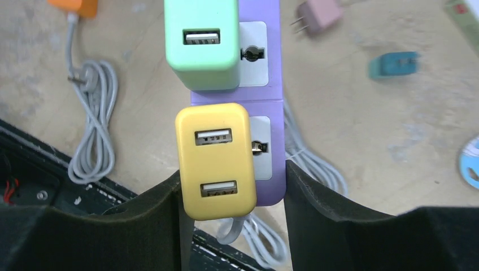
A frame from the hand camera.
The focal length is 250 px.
Would the gripper, opening to 4 cm, be too small for the plug near (213, 135)?
[A] Yes [B] No

B

In the camera image, is the white power strip near (253, 36) up or down from the purple socket strip near (260, 99)?
[A] up [B] down

A

In image coordinates, must the plug near (213, 135) move up or down to reach the white power strip near (253, 36)?
[A] up [B] down

A

Does the plug near (213, 135) need to move down or up in the image so that it reaches the green adapter near (201, 22)?
[A] down [B] up

B

